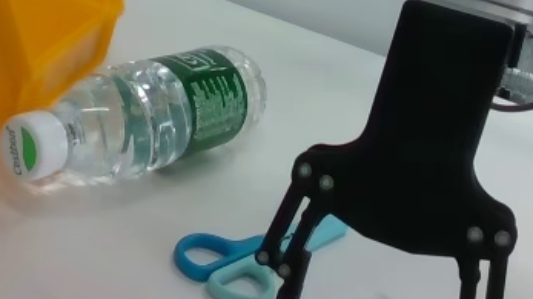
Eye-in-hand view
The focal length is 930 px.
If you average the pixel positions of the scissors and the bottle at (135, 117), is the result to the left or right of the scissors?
Left.

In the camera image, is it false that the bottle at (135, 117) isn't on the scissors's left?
Yes.

